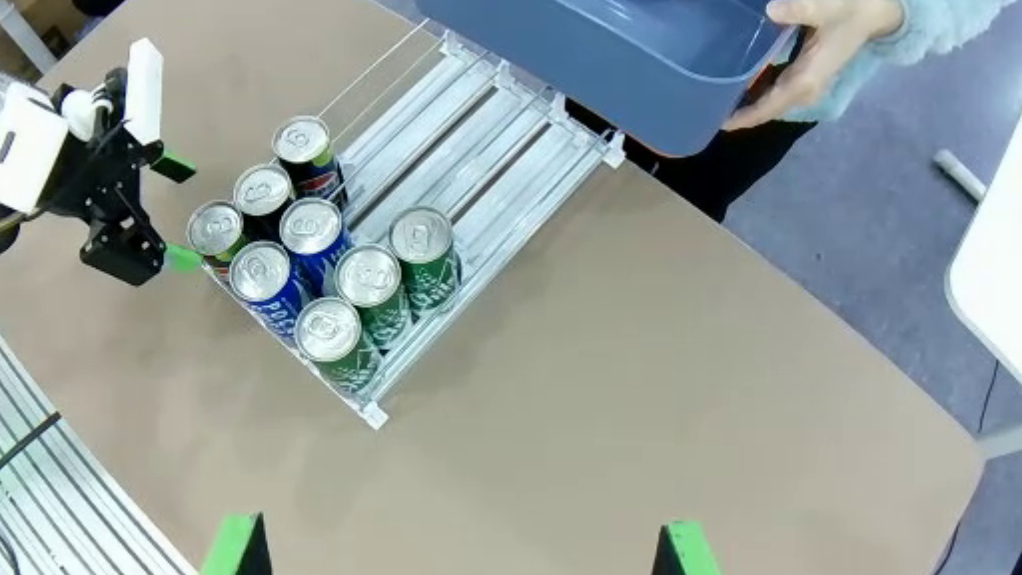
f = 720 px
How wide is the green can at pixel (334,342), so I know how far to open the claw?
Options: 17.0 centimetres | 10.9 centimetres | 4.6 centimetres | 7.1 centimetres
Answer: 4.6 centimetres
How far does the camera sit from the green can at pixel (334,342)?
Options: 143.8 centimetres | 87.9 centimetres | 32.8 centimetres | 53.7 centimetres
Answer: 53.7 centimetres
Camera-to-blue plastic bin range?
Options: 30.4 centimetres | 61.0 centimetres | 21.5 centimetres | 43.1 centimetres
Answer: 43.1 centimetres
